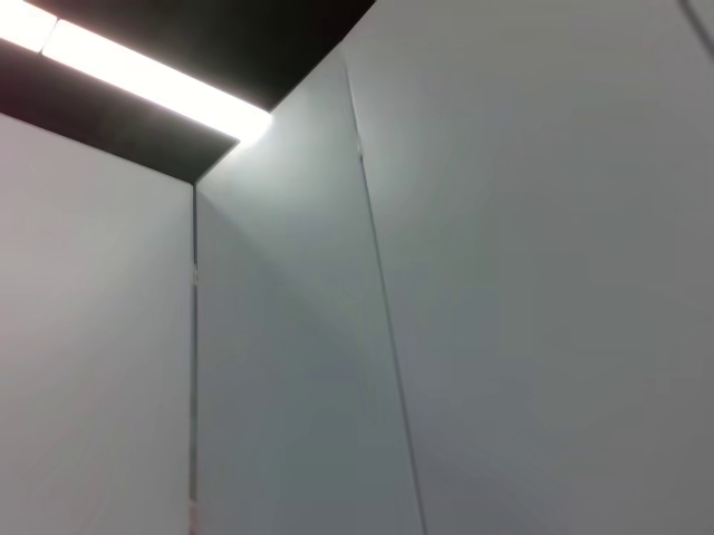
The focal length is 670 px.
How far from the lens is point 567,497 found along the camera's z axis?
50.5 cm

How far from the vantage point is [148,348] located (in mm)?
947

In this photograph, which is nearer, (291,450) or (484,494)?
(484,494)

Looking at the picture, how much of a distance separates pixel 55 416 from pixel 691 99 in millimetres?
754

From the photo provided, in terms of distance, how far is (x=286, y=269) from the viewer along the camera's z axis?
87.0 cm

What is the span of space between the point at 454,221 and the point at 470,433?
0.202 m

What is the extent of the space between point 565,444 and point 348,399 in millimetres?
262

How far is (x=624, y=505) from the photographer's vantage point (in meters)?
0.474

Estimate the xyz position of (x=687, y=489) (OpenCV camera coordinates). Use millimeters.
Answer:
(211, 144, 445)

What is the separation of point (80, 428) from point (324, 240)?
0.377 meters

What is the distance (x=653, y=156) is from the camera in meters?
0.520

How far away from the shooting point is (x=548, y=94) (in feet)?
1.999

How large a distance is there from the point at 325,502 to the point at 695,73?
52.5 centimetres

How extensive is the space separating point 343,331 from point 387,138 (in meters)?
0.225

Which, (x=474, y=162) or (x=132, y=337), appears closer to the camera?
(x=474, y=162)

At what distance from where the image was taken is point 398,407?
65.9 cm

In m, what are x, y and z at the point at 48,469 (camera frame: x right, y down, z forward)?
(-0.365, 0.232, 0.787)

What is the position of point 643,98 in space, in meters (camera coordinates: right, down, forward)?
(0.219, -0.135, 0.537)

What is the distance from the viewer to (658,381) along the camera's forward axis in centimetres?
47.6

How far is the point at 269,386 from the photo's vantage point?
833 millimetres
